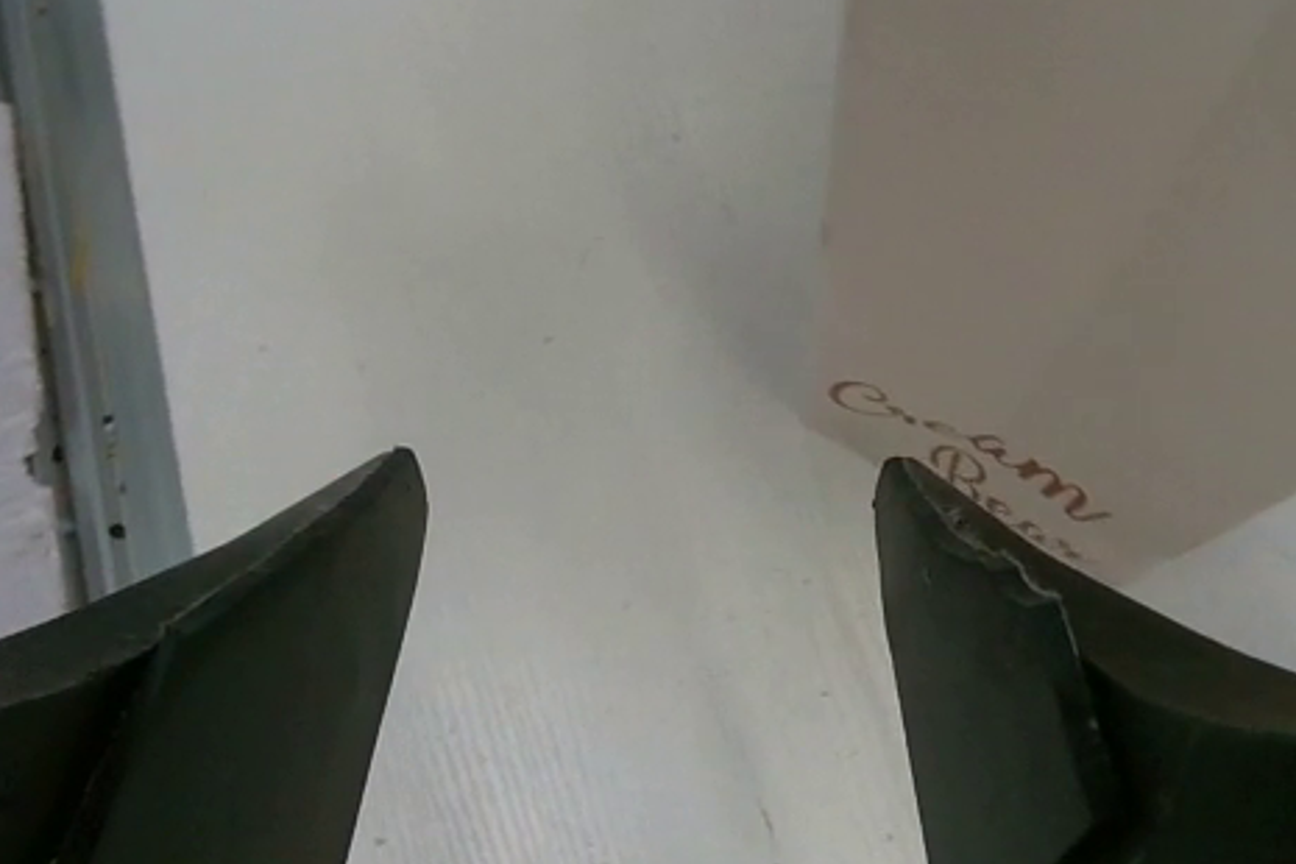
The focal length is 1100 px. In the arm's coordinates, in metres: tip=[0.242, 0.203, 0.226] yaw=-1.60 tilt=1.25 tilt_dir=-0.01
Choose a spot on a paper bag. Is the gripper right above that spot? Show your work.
Paper bag: at (1210, 163)
Spot straight below the gripper: (696, 649)
Gap right in the image ≈ 0.080 m
Gap up in the image ≈ 0.046 m
Image right, in the arm's axes = (cos(yaw), sin(yaw)) = (cos(-1.60), sin(-1.60)) = (-0.029, -1.000)
Image up, in the arm's axes = (-sin(yaw), cos(yaw)) = (1.000, -0.029)
Move = gap right × image right + gap up × image up = 0.080 × (-0.029, -1.000) + 0.046 × (1.000, -0.029) = (0.044, -0.081) m
Goal = tip + move = (0.242, 0.203) + (0.044, -0.081) = (0.286, 0.122) m
Length of the move = √(0.044² + (-0.081)²) = 0.092 m
Lined up (within 0.02 m)? 0.092 ≥ 0.02, so no
